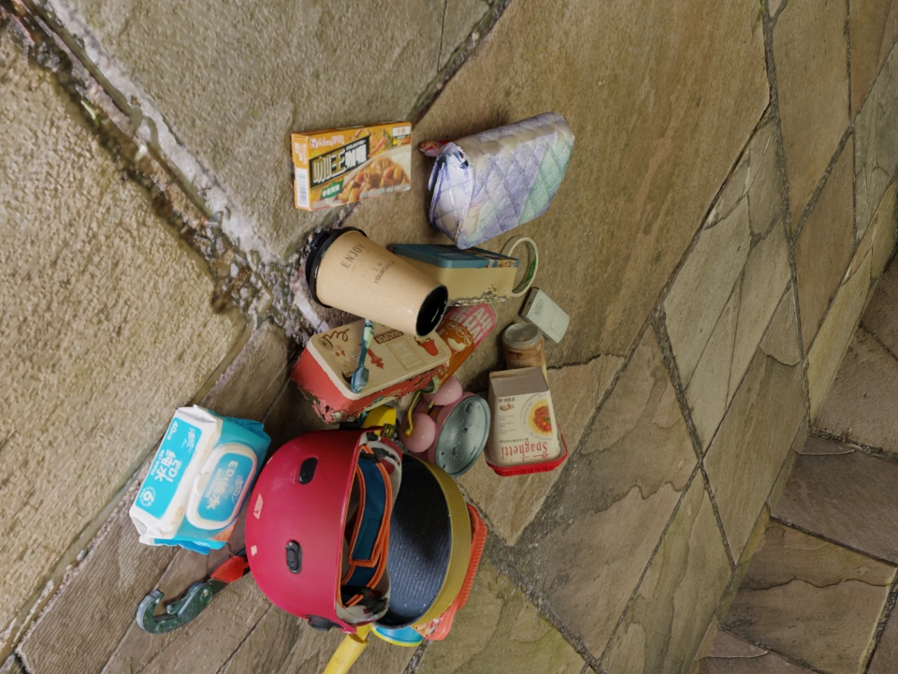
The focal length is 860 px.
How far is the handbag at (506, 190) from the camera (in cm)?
104.8
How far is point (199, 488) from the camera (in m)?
0.796
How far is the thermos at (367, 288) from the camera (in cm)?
89.9
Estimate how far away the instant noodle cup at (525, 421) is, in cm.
121.0
